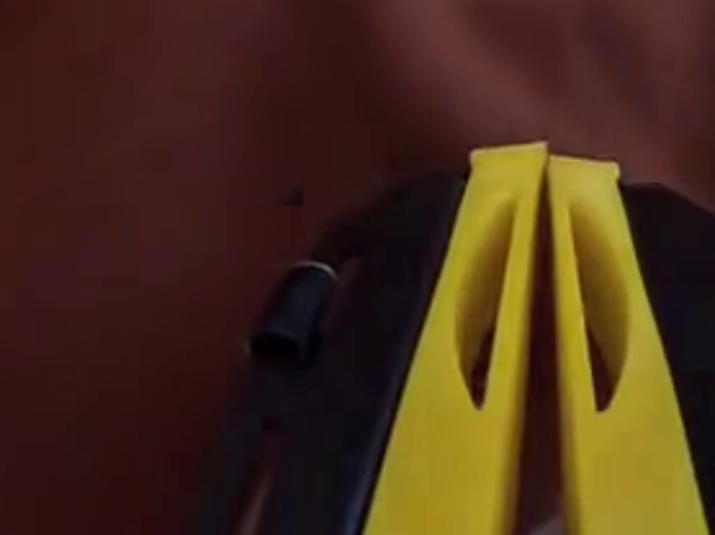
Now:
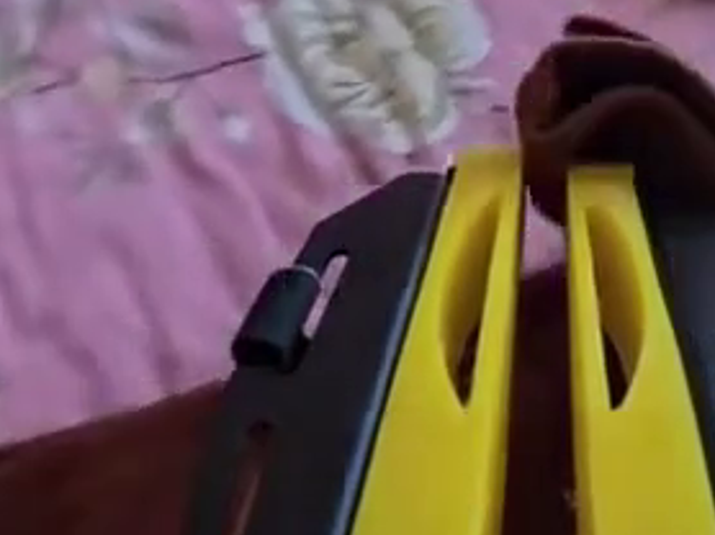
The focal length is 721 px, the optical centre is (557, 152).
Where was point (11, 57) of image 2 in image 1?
out of view
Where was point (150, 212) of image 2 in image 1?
out of view
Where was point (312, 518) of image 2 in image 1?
on the gripper
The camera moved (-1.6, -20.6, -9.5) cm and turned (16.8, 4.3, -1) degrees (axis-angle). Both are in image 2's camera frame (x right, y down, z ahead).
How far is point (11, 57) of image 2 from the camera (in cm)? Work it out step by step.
In image 1: out of view, so can't triangulate
Estimated depth ~ 38.7 cm
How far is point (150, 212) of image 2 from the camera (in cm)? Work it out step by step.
In image 1: out of view, so can't triangulate
Estimated depth ~ 37.6 cm
